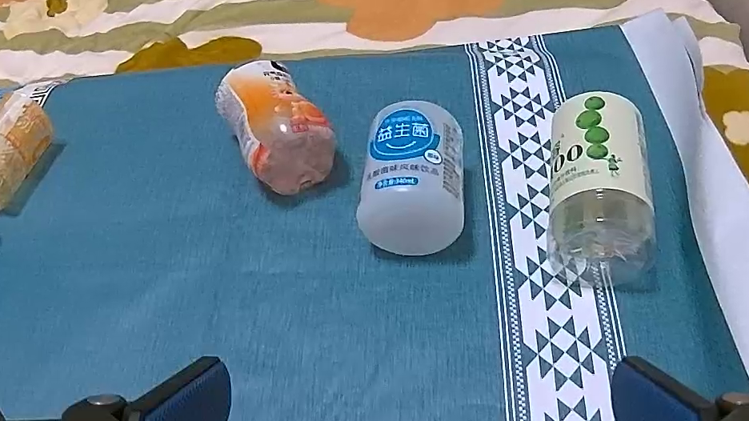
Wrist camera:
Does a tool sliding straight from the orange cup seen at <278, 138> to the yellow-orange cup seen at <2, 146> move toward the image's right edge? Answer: no
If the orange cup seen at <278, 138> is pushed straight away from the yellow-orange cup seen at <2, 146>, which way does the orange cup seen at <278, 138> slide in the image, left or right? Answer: right
